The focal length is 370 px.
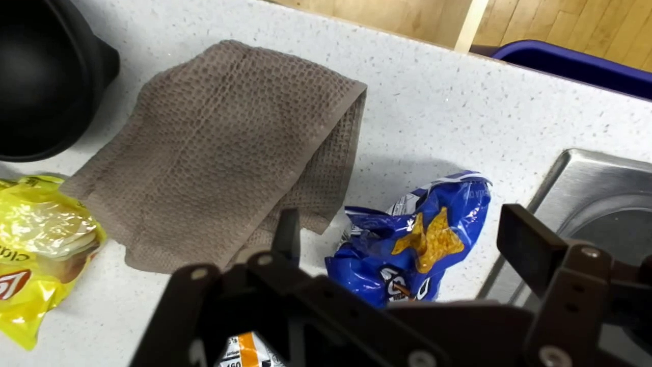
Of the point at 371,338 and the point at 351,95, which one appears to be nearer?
the point at 371,338

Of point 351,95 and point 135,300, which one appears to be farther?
point 135,300

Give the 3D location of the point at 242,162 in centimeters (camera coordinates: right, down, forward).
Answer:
(-5.9, -1.4, 25.4)

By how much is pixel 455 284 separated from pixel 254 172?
0.224 m

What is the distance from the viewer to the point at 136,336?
39.0cm

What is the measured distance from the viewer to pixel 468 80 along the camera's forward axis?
0.274 meters

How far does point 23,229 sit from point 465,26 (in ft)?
1.238

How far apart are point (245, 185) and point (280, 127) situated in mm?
48

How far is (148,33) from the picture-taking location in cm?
26.3

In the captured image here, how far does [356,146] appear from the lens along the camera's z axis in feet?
0.934

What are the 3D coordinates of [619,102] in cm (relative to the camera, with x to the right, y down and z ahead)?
(21.7, -6.0, 28.0)

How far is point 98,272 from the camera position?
35.6 cm

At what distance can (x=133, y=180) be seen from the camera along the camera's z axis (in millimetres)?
255

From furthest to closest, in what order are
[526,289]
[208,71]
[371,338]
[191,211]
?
[526,289] > [191,211] > [208,71] > [371,338]

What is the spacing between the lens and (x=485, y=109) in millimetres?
283

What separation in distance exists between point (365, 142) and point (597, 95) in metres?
0.174

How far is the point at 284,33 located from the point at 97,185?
168 millimetres

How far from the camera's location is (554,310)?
86 millimetres

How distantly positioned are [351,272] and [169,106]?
0.170 meters

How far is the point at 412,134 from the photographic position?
0.293 m

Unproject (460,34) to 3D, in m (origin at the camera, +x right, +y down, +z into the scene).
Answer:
(0.105, -0.119, 0.299)

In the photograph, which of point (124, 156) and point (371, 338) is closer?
point (371, 338)

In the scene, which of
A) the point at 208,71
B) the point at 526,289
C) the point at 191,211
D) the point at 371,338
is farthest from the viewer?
the point at 526,289
